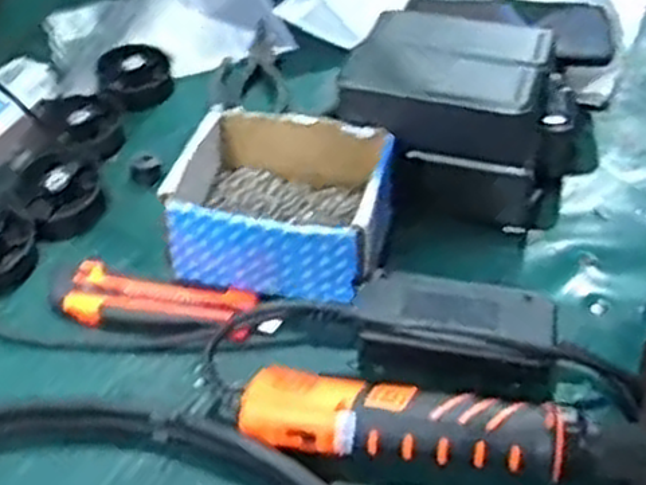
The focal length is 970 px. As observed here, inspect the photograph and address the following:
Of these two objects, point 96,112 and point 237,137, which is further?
point 96,112

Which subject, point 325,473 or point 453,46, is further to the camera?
point 453,46

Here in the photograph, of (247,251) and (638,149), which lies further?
(638,149)

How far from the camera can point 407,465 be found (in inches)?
21.63

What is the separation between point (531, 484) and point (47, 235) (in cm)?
36.9

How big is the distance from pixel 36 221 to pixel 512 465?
1.209ft

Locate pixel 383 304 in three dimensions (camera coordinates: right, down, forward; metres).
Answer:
(0.036, 0.037, 0.594)

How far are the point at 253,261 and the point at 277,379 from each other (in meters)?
0.093

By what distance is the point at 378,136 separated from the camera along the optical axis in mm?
656

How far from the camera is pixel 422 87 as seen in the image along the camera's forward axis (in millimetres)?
653

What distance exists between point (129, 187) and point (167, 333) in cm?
13.2

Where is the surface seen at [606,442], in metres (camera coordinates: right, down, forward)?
(0.151, 0.106, 0.533)

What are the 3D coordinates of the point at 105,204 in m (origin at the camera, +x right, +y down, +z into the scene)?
(-0.158, -0.027, 0.697)

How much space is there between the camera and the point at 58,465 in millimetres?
565

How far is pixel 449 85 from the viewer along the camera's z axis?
653 millimetres

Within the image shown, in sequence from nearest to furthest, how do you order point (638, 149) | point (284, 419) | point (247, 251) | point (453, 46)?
point (284, 419)
point (247, 251)
point (453, 46)
point (638, 149)

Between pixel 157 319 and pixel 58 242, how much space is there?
108 mm

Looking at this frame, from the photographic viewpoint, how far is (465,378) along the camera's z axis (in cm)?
59.1

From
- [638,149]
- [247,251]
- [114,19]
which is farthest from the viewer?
[114,19]

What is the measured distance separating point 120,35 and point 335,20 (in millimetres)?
193

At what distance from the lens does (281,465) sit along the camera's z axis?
1.758ft

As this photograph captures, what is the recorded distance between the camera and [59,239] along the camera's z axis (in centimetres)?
68.5

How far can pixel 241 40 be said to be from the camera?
2.815ft
